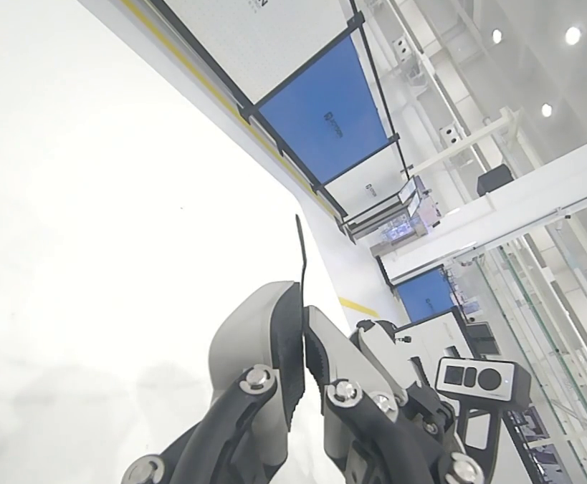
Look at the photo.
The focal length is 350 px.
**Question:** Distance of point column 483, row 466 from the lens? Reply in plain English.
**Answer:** It's roughly 211 millimetres from the lens.

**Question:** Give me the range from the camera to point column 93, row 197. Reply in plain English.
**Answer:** It's about 262 millimetres away.

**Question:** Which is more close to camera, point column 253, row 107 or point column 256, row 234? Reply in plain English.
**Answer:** Point column 256, row 234 is nearer the lens.

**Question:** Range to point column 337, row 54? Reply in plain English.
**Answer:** 2439 millimetres.

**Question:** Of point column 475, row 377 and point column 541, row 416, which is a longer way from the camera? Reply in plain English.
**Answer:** Point column 541, row 416.

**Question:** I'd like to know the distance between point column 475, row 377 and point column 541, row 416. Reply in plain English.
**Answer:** About 5681 millimetres.

